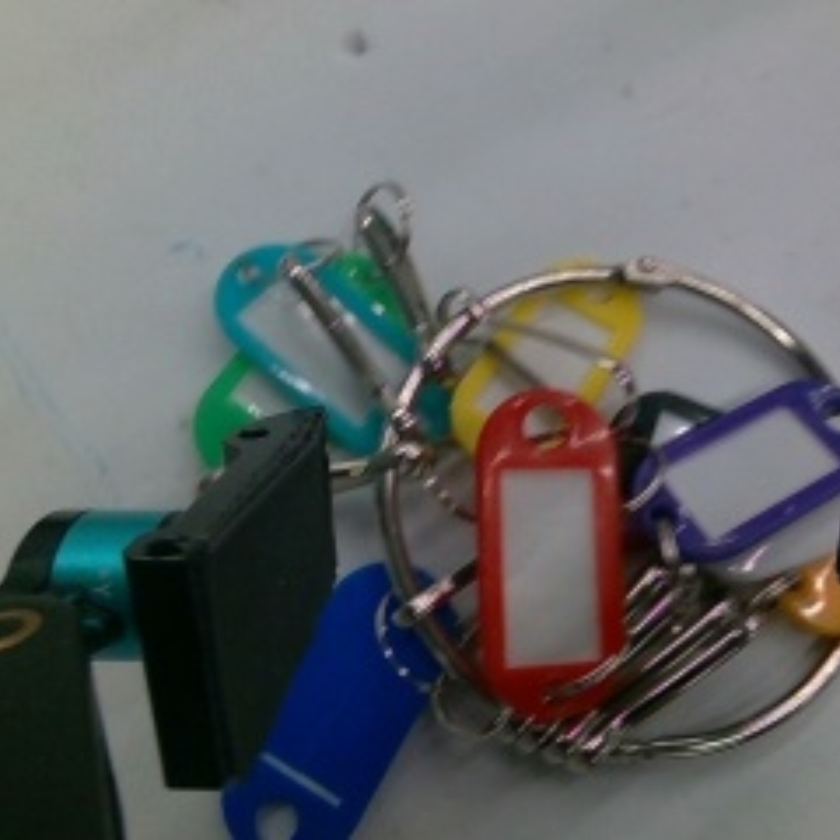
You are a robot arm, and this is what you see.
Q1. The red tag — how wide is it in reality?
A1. About 2.1 cm.

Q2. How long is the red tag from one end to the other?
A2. About 4.9 cm.

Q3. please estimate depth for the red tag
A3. About 11.3 cm.

